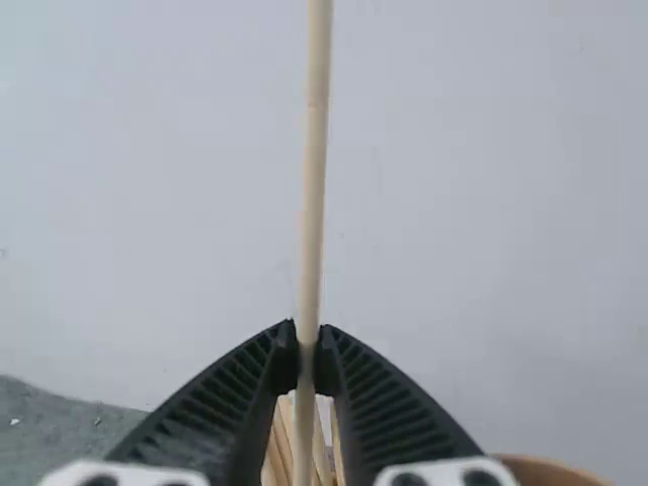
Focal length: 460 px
(1) Who's farther from the camera here, the spot at pixel (x=278, y=301) or the spot at pixel (x=516, y=317)? Reply in plain English.
Solution: The spot at pixel (x=278, y=301).
(2) Quick check: how far is the spot at pixel (x=163, y=86) from the spot at pixel (x=516, y=317)? Reply in plain English.
Solution: Around 30.6cm, point to point.
(3) Which is the far one, the spot at pixel (x=32, y=87) or the spot at pixel (x=408, y=173)? Reply in plain English.
Solution: My answer is the spot at pixel (x=32, y=87).
